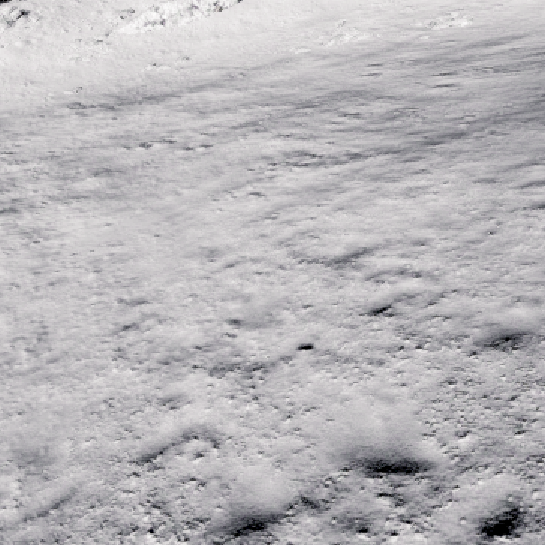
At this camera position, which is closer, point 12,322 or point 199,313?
point 199,313

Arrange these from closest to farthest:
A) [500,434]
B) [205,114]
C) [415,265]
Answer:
[500,434]
[415,265]
[205,114]

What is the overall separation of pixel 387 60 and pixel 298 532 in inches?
1229

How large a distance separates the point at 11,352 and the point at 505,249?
1100 cm

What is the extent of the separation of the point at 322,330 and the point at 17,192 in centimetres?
1840

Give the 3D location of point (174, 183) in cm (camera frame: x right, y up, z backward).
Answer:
(-359, 336, -1825)

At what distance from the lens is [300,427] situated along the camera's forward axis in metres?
6.58

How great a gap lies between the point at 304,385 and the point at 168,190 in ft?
40.2

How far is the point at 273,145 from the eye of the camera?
18.8 meters

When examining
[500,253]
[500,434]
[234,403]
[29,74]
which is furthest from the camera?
[29,74]

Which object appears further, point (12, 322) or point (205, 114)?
point (205, 114)

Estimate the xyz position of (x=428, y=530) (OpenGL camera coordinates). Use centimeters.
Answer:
(155, -252, -467)

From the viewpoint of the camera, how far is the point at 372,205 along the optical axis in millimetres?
11663

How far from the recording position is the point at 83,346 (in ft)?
35.8

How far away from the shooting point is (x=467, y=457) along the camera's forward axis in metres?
5.15

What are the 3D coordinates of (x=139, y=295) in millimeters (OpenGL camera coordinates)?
(-3142, -538, -11985)

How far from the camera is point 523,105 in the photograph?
14908mm

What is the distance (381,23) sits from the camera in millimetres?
38715

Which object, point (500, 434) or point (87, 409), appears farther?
point (87, 409)

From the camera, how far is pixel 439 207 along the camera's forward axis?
10.4 metres

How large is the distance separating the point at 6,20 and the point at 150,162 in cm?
4091

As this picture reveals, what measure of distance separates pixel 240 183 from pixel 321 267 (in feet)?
23.7

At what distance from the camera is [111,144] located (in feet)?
81.3
